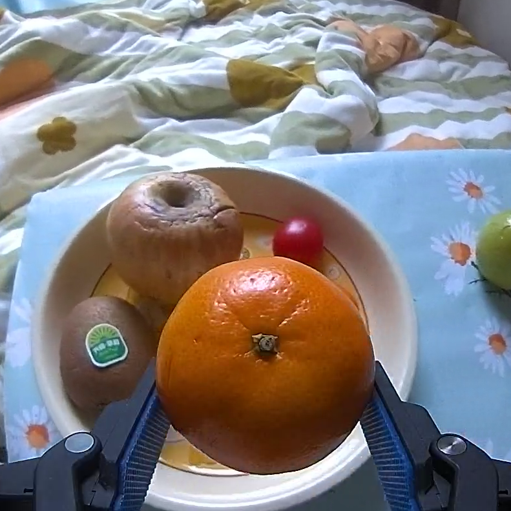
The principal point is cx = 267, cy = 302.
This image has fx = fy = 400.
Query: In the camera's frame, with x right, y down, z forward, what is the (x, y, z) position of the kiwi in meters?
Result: (-0.073, 0.038, 0.168)
